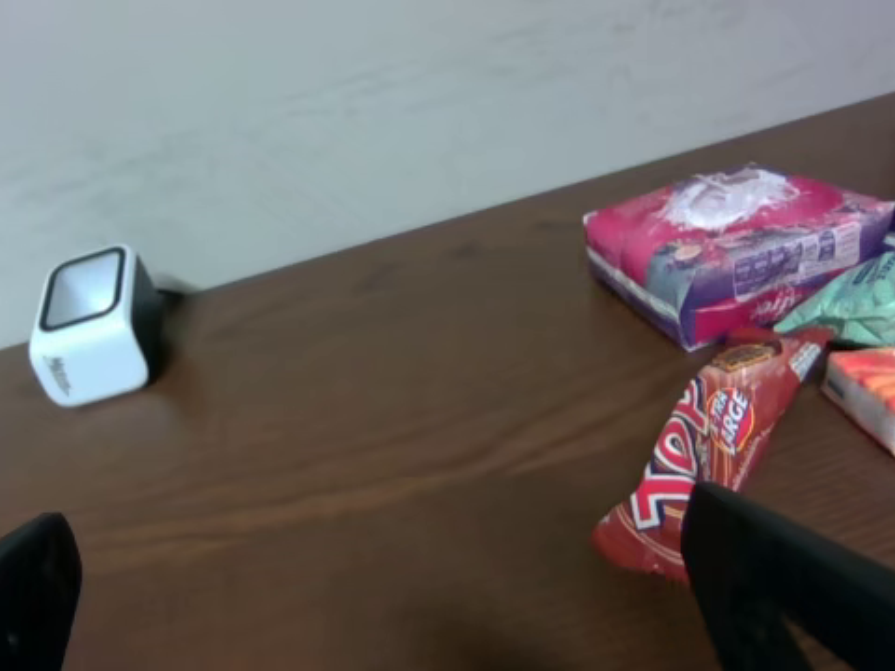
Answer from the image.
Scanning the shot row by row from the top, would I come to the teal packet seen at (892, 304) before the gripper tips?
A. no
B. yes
B
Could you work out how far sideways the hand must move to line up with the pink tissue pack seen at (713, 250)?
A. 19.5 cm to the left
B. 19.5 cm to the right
B
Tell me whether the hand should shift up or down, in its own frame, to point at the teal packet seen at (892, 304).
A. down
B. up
A
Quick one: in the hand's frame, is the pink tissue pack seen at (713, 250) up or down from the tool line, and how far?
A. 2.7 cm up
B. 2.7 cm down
B
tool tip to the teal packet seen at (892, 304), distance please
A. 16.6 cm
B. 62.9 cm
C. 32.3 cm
C
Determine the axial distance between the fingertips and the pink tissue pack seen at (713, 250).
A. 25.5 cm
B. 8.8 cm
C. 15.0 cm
A
